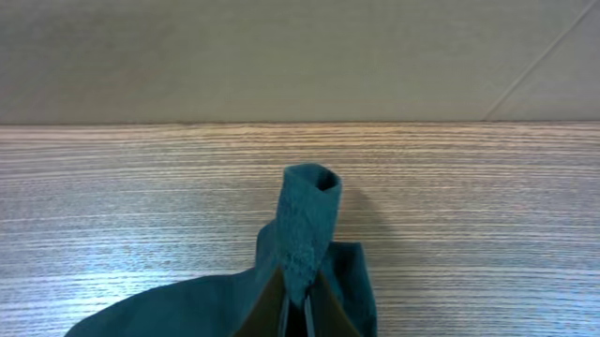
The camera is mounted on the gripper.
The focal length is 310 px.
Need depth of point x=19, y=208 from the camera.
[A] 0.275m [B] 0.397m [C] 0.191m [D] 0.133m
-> C
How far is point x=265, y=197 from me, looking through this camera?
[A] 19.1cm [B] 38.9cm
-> A
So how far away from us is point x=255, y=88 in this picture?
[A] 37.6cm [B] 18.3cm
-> B
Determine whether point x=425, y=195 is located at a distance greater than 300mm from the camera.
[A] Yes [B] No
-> B
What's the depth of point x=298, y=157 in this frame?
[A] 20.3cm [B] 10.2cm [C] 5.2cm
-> A
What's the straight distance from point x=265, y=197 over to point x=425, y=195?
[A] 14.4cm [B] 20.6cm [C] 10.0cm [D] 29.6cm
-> C
